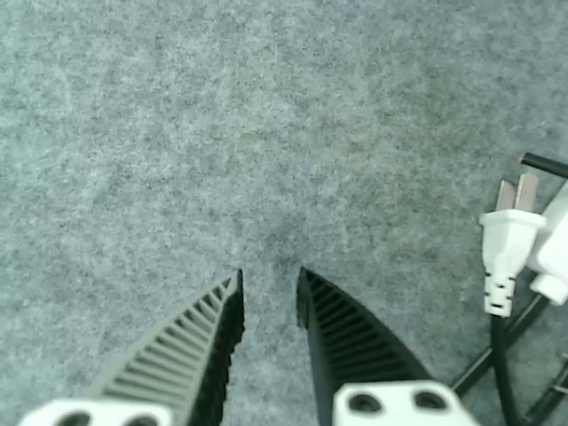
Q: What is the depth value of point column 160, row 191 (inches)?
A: ~6.0 in
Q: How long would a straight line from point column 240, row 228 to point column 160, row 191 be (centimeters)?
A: ~3.3 cm
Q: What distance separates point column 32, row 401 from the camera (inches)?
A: ~5.7 in
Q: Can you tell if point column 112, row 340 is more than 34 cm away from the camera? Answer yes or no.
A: no
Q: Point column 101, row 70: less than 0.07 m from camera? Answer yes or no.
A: no
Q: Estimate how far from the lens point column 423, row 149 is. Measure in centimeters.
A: ~15.5 cm
